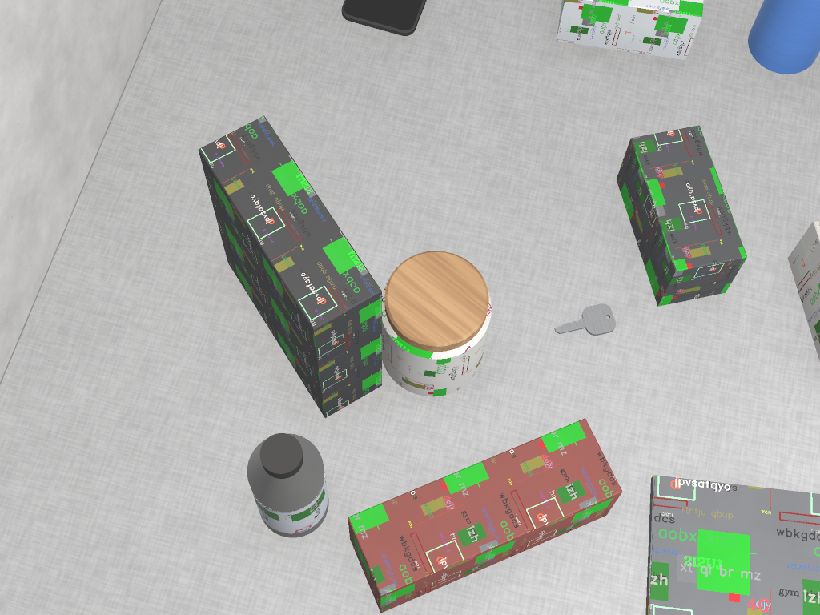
Input: Distance of the spot at pixel (596, 546) from the lens? A rough figure will do. Write numbers in words.
Output: one hundred two centimetres
Input: Camera distance of the spot at pixel (762, 249)? A rough figure will do. Write numbers in words.
Output: one hundred twelve centimetres
Input: What depth would a depth sensor at the camera report for the bottle near (288, 484)? A rough figure will do. Write numbers in words.
Output: ninety-one centimetres
Input: As seen in the photo, which lies farther from the camera: the spot at pixel (5, 576) or the spot at pixel (733, 65)?
Output: the spot at pixel (733, 65)
